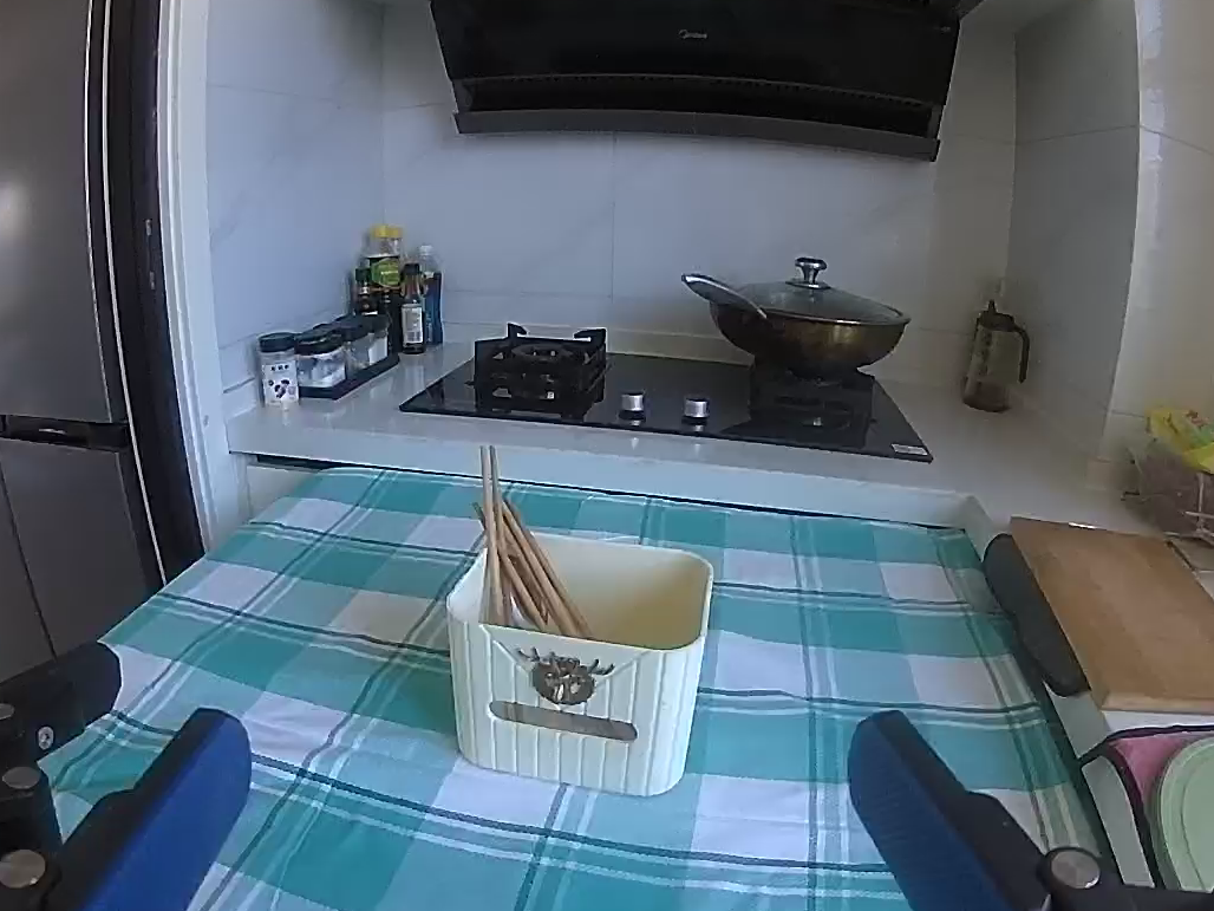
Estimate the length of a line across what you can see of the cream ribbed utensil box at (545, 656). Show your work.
Physical size ≈ 15.5 cm
Endpoints: (450, 644), (698, 677)
Size in pixels = √((698 − 450)² + (677 − 644)²) = 250 px
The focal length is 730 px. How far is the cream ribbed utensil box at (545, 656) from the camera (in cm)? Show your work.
Distance = focal length × physical size / size in pixels = 730 × 15.5 / 250 = 45.3 cm
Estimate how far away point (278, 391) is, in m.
1.04
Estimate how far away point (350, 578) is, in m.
0.72
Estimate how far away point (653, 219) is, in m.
1.31
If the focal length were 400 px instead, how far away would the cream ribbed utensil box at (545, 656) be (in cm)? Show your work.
Distance = focal length × physical size / size in pixels = 400 × 15.5 / 250 = 24.8 cm
